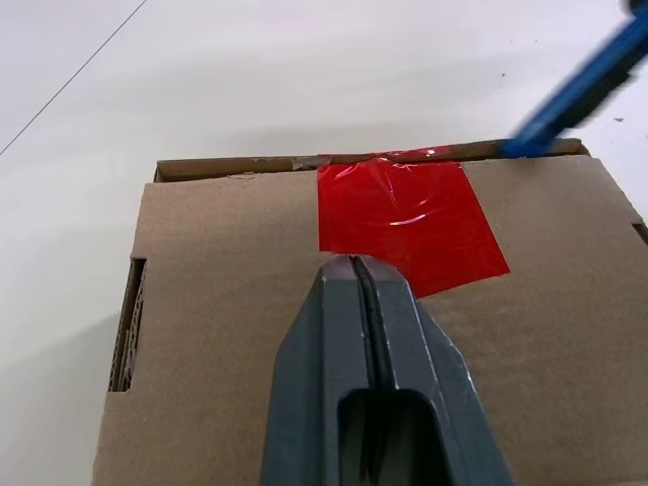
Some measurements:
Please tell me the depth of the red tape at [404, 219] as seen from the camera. 12.0 cm.
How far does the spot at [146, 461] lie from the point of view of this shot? 8.0 cm.
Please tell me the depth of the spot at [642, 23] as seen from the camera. 10.9 cm.
